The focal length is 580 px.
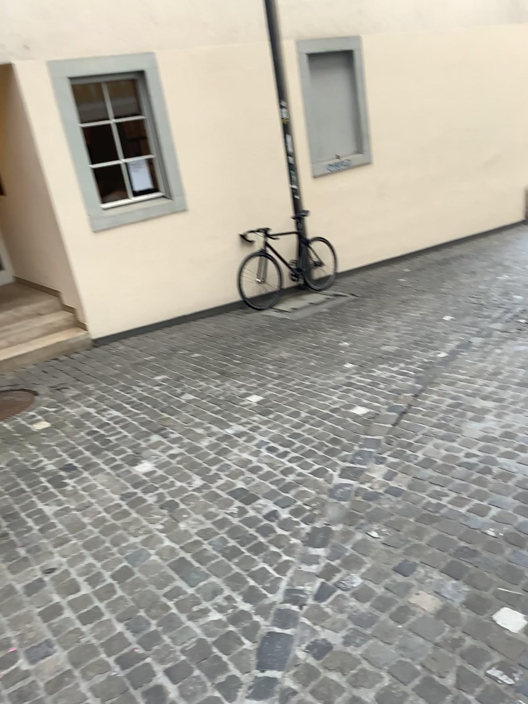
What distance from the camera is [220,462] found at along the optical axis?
11.0 ft

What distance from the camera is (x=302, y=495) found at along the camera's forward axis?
9.56ft

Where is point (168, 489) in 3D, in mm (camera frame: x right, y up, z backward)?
(-505, -772, -3109)

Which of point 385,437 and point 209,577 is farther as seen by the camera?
point 385,437

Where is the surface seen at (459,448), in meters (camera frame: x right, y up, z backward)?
(1.05, -0.56, -3.13)

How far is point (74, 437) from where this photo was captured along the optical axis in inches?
154

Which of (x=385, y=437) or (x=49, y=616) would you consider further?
(x=385, y=437)

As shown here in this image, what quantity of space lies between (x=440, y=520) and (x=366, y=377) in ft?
6.17

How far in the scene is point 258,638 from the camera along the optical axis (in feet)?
6.74

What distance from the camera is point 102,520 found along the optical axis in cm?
289

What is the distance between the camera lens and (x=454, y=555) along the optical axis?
7.56 feet

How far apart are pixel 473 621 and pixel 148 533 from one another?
1.46m

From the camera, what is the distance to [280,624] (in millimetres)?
2104

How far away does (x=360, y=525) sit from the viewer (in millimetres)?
2605

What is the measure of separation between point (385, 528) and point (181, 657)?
1018mm

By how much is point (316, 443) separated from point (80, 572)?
149 centimetres

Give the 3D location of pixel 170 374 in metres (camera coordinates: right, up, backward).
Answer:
(-0.77, -0.25, -4.88)

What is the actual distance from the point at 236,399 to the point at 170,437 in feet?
2.17

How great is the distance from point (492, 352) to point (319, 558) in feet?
8.83

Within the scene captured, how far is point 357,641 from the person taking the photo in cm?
197
